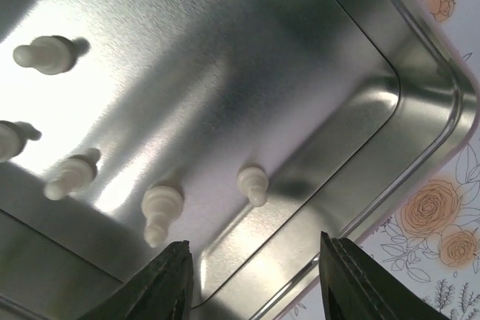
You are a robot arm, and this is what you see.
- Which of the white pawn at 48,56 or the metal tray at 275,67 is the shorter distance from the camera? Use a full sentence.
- Measured from the camera, the closer of the white pawn at 48,56 and the metal tray at 275,67 is the white pawn.
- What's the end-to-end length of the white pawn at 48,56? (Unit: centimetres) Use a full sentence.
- Tip to tip, the white pawn at 48,56 measures about 2.6 cm.
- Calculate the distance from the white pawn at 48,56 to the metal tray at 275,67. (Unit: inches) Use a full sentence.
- Measured in 3D, the distance from the white pawn at 48,56 to the metal tray at 275,67 is 3.8 in.
